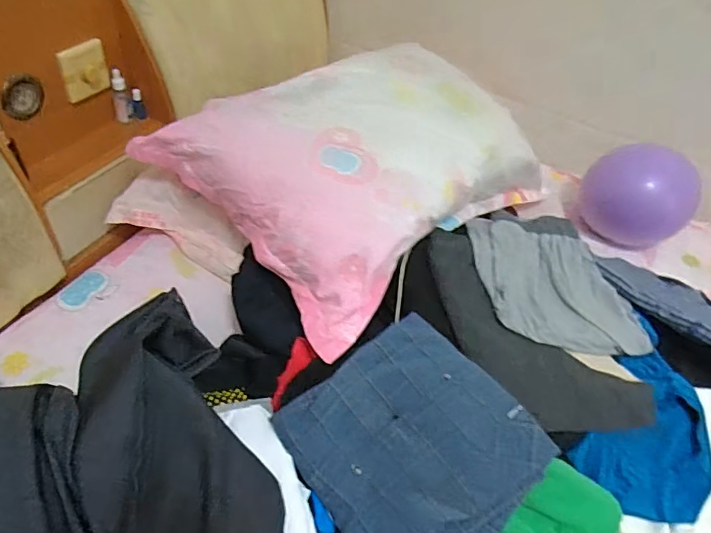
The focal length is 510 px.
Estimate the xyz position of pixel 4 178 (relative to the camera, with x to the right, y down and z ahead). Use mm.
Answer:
(-513, -129, 707)

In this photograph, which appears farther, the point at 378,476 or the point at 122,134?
the point at 122,134

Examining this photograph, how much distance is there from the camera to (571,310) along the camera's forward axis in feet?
2.50

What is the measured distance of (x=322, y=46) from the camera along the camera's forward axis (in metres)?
1.38

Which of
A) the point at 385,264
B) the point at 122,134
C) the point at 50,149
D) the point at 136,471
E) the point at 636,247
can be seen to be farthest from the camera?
the point at 636,247

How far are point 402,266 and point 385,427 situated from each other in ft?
0.76

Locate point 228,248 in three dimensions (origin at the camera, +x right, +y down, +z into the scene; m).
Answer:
(-0.223, -0.032, 0.876)

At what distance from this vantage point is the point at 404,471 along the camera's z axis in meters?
0.60

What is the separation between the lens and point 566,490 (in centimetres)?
62.8

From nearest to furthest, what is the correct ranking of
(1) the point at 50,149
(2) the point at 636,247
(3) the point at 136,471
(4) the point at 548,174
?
(3) the point at 136,471
(1) the point at 50,149
(2) the point at 636,247
(4) the point at 548,174

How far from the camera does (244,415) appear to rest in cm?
64.4

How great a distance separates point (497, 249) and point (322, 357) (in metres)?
0.31

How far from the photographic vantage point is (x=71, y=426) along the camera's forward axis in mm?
547

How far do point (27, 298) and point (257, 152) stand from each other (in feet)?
1.49

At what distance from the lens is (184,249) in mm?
899

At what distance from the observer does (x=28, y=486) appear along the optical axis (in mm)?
492

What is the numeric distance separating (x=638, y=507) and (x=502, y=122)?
0.61m

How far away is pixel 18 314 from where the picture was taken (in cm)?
78.2

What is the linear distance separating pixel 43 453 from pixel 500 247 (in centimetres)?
64.8

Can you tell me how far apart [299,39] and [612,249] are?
2.924 feet

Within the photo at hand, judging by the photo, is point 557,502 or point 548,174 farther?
point 548,174

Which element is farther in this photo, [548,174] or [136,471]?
[548,174]

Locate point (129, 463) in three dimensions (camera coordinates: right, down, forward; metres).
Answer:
(-0.237, 0.207, 0.519)
